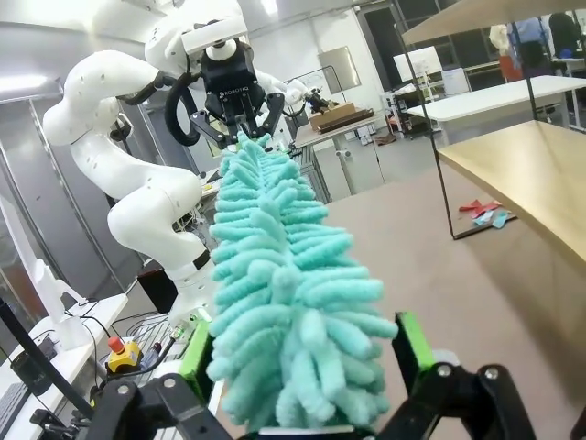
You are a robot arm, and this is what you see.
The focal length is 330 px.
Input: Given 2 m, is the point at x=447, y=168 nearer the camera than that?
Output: Yes.
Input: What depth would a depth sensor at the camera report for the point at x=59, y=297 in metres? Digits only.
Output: 0.789
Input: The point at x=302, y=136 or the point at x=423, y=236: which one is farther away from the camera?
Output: point at x=302, y=136
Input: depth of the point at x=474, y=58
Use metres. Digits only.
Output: 5.975
